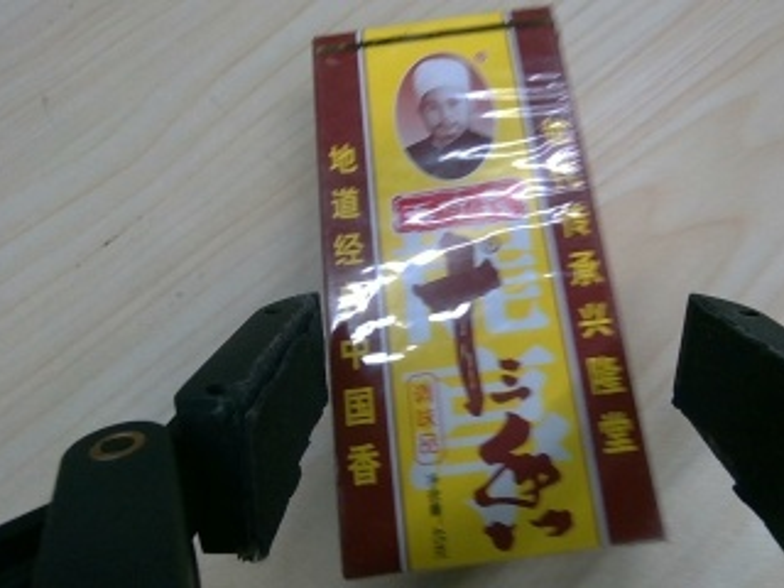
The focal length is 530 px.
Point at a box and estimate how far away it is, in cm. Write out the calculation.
Position in the image: (493, 471)
Edge pixels: (326, 309), (606, 272)
Span in the image = √((606 − 326)² + (309 − 272)²) = 282 px
True span ≈ 5.7 cm
Distance from the camera = focal length × true span / span in the image = 530 × 5.7 / 282 = 10.7 cm
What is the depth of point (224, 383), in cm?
6.9
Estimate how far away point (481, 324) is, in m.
0.11
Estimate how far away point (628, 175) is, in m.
0.14
